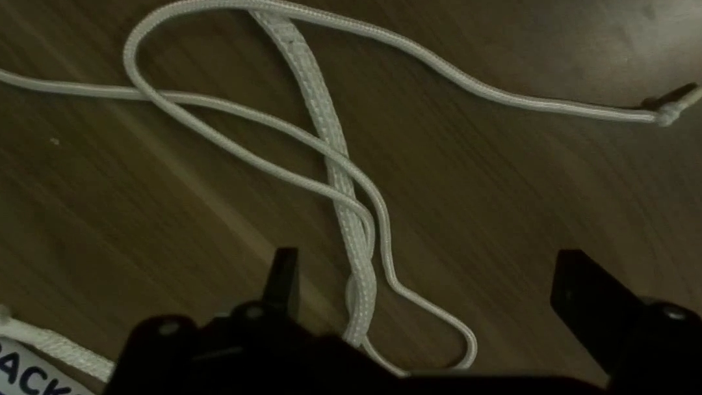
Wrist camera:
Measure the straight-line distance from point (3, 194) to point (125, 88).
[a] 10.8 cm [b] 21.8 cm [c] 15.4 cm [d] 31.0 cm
[a] 10.8 cm
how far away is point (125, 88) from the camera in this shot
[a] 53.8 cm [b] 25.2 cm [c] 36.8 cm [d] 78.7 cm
[b] 25.2 cm
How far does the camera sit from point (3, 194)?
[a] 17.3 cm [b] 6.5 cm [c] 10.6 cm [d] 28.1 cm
[d] 28.1 cm
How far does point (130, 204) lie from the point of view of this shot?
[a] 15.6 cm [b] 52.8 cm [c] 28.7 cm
[c] 28.7 cm
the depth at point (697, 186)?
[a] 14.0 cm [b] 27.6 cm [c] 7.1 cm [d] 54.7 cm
[b] 27.6 cm
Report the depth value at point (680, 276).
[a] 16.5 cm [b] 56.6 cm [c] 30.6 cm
[c] 30.6 cm
